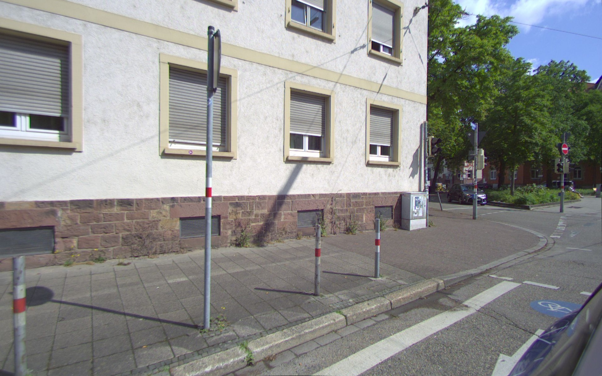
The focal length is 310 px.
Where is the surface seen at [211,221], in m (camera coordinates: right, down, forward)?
(-1.72, 0.72, 6.27)

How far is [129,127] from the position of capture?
18.0 feet

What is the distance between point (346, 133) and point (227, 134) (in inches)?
128

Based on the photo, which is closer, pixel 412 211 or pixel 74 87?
pixel 74 87

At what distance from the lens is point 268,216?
22.8ft

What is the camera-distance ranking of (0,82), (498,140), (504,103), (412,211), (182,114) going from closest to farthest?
(0,82) → (182,114) → (412,211) → (504,103) → (498,140)

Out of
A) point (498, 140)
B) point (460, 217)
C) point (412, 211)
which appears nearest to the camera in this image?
point (412, 211)

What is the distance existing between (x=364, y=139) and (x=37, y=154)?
707 centimetres

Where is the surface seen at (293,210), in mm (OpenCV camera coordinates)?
(-90, 580, 7316)

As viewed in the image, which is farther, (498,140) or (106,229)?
(498,140)

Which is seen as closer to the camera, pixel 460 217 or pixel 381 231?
pixel 381 231

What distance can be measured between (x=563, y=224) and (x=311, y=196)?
35.1 feet

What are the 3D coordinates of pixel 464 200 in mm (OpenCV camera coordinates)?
(12027, 1080, 22327)

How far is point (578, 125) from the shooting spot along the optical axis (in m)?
29.9

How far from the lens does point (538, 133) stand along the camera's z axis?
2326cm

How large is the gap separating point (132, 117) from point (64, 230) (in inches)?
81.4

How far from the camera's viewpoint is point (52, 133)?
503cm

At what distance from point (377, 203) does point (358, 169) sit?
46.1 inches

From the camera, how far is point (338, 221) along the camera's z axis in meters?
8.09

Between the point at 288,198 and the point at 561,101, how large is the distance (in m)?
35.6

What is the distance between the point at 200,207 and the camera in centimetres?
612

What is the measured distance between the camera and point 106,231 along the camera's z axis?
526 centimetres

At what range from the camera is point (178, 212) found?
588 centimetres
